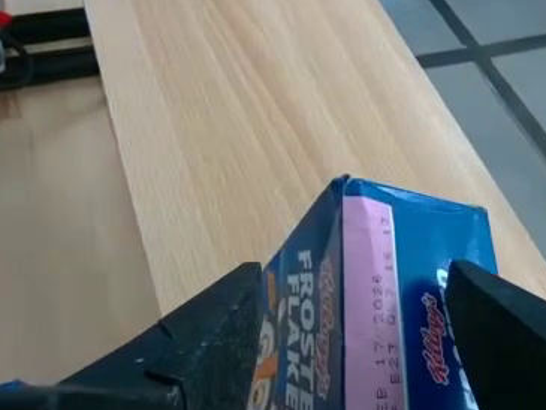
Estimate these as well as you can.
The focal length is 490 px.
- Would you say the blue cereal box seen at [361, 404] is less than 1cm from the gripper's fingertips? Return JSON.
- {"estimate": false}
